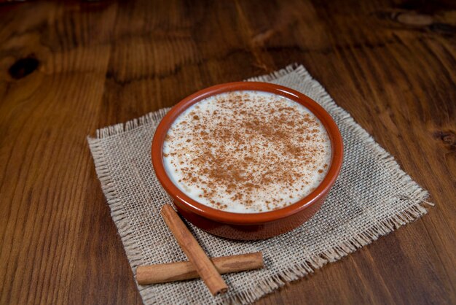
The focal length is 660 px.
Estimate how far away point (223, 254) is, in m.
0.444
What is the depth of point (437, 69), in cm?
58.5
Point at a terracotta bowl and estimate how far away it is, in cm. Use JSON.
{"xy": [253, 219], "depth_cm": 41.4}
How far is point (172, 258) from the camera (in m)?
0.443
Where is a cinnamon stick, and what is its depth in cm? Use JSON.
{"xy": [191, 272], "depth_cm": 42.7}
